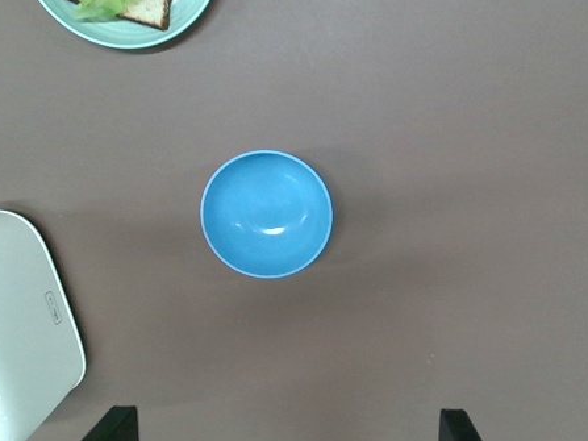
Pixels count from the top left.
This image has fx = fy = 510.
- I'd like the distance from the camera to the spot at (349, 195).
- 56.6 cm
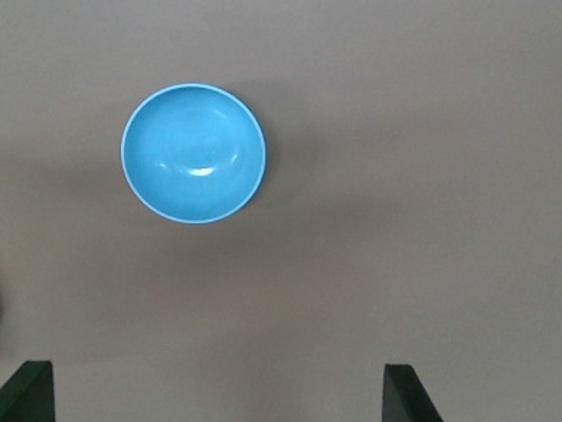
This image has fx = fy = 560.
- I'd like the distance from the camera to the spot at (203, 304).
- 62.4 cm
